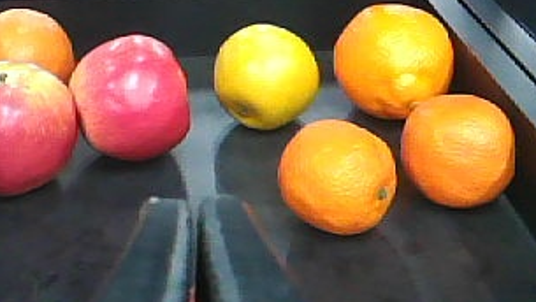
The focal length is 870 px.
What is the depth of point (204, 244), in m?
0.101
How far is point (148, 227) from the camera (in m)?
0.108
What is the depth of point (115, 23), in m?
0.824
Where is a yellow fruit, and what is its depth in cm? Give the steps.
Location: (268, 74)
Edges: (228, 38), (301, 111)
Size in pixels = √((301 − 228)² + (111 − 38)²) = 103 px
Real size ≈ 8.2 cm
Depth = focal length × real size / size in pixels = 870 × 8.2 / 103 = 69.3 cm
